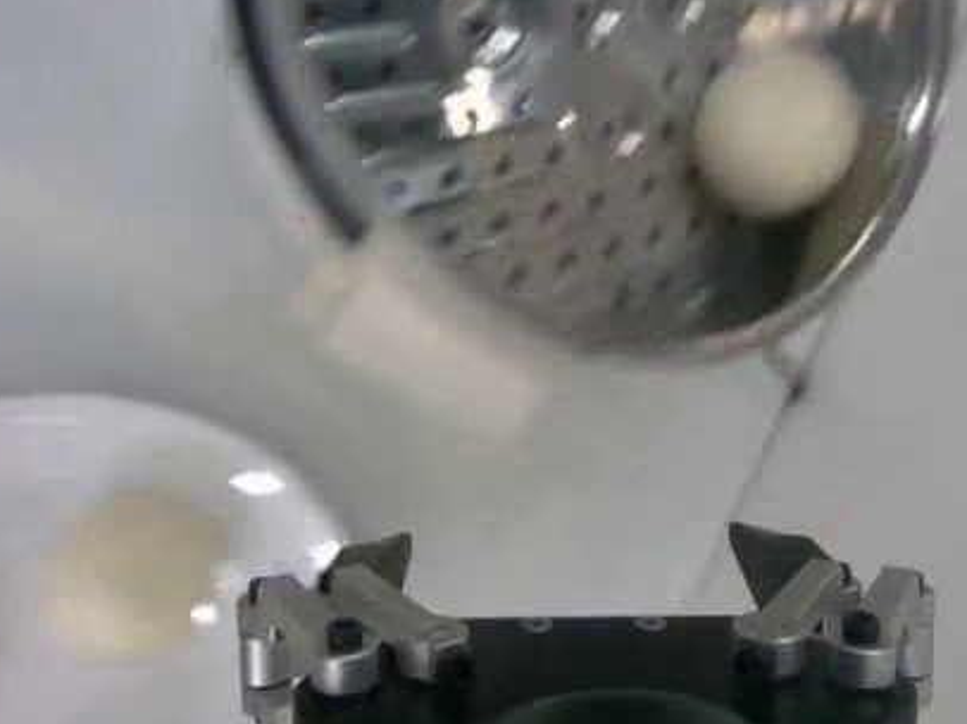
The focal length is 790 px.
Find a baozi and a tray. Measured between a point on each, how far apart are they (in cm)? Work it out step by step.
Baozi: at (777, 132), depth: about 35.6 cm
Tray: at (558, 129), depth: about 33.8 cm
Offset across the image: about 9.9 cm
Depth offset = 35.6 - 33.8 = 1.8 cm
Total distance = sqrt(offset across the image^2 + depth offset^2) = sqrt(9.9^2 + 1.8^2) = 10.1 cm
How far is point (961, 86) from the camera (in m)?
0.661
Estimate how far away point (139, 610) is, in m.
0.408
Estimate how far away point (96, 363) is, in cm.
39.7
